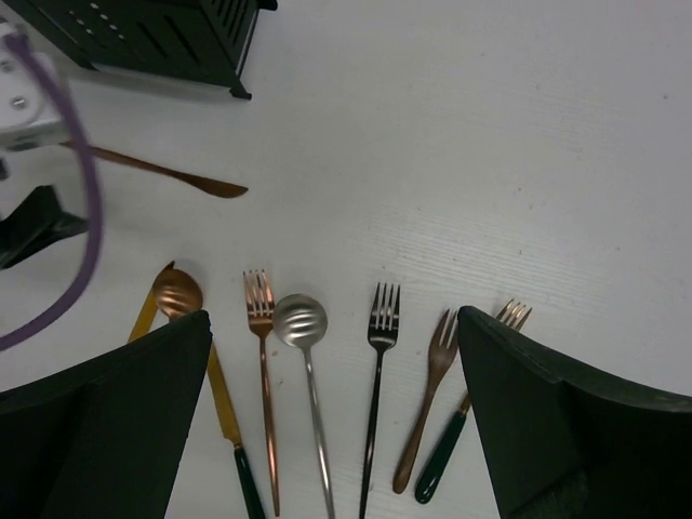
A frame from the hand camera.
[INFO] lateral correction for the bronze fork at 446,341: right 92 mm
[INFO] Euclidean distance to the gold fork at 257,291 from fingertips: 256 mm
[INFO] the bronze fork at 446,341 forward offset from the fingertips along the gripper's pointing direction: 108 mm
